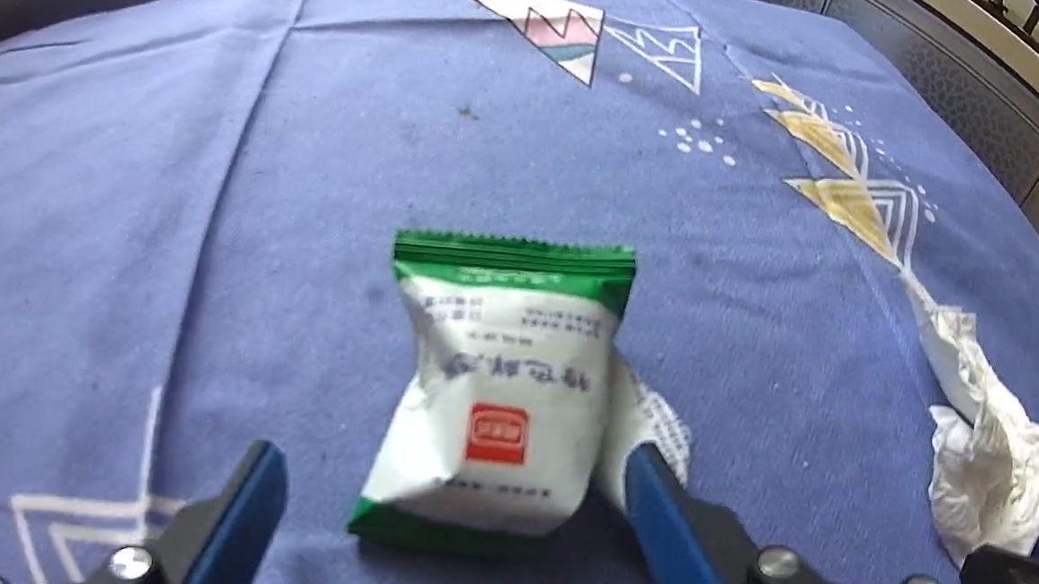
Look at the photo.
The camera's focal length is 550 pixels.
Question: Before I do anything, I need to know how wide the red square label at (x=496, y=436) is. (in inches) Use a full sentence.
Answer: The breadth of the red square label at (x=496, y=436) is about 0.5 inches.

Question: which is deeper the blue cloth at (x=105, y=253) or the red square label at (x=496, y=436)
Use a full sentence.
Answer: Of the blue cloth at (x=105, y=253) and the red square label at (x=496, y=436), the more remote from the camera is the blue cloth.

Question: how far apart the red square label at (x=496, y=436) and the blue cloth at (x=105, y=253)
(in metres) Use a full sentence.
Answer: The distance from the red square label at (x=496, y=436) to the blue cloth at (x=105, y=253) is 0.152 metres.

